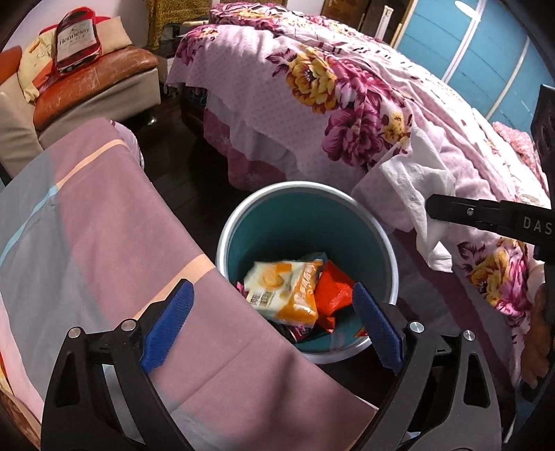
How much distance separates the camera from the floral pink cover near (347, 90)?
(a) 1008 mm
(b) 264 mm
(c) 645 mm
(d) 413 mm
b
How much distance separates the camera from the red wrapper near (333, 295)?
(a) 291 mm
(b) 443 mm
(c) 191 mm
a
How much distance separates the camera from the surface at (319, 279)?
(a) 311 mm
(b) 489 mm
a
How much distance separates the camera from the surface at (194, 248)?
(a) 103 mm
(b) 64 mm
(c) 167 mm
c
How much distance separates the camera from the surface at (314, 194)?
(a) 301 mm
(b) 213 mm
a
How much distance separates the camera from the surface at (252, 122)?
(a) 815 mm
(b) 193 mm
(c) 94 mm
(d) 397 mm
d
